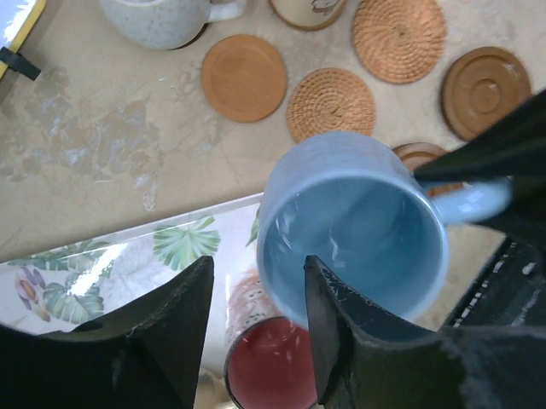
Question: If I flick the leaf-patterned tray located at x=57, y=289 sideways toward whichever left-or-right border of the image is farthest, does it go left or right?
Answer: Right.

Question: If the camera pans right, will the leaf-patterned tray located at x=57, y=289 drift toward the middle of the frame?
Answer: No.

